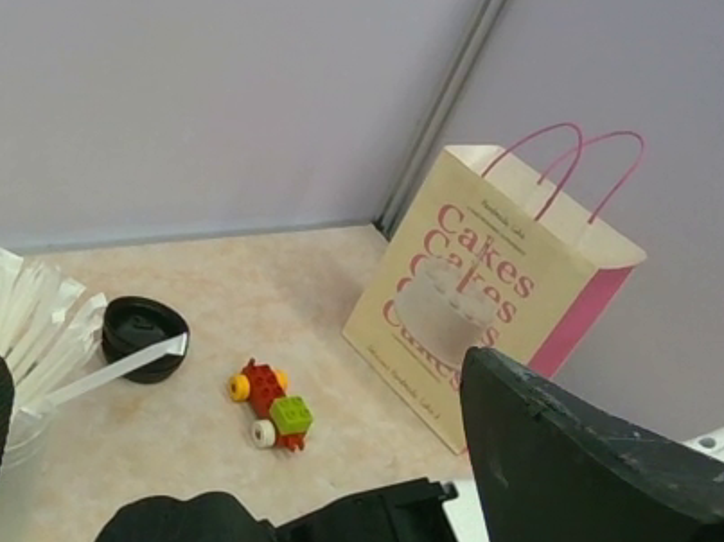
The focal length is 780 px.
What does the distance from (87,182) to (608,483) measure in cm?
89.0

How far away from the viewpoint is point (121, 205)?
0.96 meters

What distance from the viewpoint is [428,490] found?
37.6 cm

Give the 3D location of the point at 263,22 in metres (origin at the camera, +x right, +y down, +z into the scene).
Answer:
(-0.119, -0.295, 0.910)

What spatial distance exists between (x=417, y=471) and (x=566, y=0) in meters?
0.63

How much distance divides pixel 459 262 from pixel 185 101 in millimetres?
373

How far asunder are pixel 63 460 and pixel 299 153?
1.861 feet

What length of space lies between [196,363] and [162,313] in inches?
2.75

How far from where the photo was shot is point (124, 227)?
0.98 meters

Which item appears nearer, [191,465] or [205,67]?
[191,465]

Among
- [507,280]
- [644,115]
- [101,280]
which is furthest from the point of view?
[644,115]

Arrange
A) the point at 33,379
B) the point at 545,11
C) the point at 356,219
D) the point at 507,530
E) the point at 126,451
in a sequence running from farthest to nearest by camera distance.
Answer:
the point at 356,219 → the point at 545,11 → the point at 126,451 → the point at 33,379 → the point at 507,530

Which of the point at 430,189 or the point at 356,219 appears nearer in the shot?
the point at 430,189

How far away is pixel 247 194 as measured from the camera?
108.6 cm

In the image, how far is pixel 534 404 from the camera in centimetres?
11.8

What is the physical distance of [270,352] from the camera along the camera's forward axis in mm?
913

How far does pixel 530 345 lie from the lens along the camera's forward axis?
82.7cm

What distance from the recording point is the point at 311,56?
1.00 m

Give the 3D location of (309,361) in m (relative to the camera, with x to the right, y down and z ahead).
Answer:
(-0.065, 0.108, 0.930)

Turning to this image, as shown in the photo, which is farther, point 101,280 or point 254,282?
point 254,282

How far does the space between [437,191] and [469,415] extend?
0.74 m

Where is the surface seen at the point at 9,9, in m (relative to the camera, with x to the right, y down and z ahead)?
(-0.343, -0.256, 0.711)

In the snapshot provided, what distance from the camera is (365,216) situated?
1279 millimetres
